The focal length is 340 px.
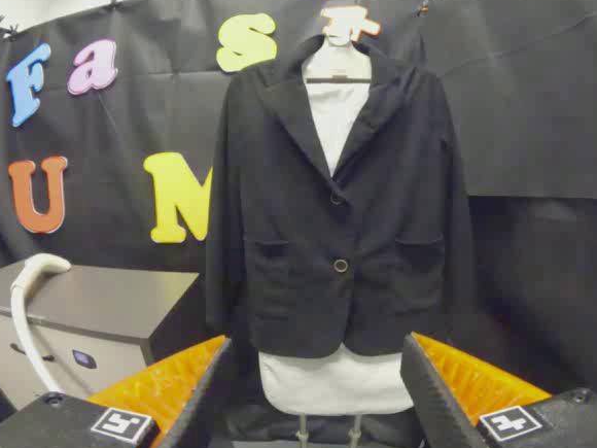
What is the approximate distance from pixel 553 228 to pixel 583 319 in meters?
0.215

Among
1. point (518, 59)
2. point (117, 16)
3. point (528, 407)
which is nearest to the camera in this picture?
point (528, 407)

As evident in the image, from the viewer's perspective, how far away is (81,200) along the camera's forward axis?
0.945 meters

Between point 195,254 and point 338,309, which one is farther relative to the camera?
point 195,254

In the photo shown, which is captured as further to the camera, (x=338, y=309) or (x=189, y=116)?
(x=189, y=116)

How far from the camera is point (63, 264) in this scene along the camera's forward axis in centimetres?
65.5

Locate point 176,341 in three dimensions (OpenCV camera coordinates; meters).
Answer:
(-0.201, 0.218, 0.495)

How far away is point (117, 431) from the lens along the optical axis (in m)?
0.066

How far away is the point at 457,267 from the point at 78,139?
3.783ft

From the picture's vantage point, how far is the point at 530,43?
1.557ft

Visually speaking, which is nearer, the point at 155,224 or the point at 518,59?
the point at 518,59

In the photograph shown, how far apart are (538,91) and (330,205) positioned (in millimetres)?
499

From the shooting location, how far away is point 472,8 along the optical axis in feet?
2.073

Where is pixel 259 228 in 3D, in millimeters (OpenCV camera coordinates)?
(-66, 8, 576)

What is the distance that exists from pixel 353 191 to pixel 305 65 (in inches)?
11.51

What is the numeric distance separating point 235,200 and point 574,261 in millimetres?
645

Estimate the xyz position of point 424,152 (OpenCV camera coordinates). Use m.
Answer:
(0.219, -0.143, 0.550)

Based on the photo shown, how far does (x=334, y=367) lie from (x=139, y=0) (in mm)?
1397

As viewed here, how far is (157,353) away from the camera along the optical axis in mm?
416

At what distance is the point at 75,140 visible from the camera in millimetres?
909

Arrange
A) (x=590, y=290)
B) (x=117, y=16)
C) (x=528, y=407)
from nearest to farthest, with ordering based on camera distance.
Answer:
(x=528, y=407)
(x=590, y=290)
(x=117, y=16)

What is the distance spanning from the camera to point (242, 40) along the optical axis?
0.898 m

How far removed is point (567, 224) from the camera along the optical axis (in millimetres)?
477
